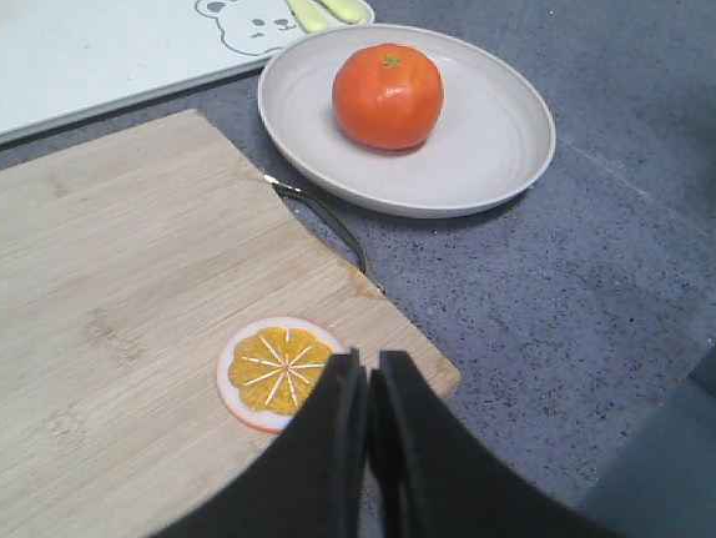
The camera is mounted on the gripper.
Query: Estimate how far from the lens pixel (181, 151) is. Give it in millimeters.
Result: 361
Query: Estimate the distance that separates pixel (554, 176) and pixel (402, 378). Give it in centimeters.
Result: 34.7
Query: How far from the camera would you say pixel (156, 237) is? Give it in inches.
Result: 12.5
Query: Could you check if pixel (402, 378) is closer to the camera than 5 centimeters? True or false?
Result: false
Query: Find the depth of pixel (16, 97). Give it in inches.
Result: 15.3
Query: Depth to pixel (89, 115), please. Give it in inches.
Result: 15.1
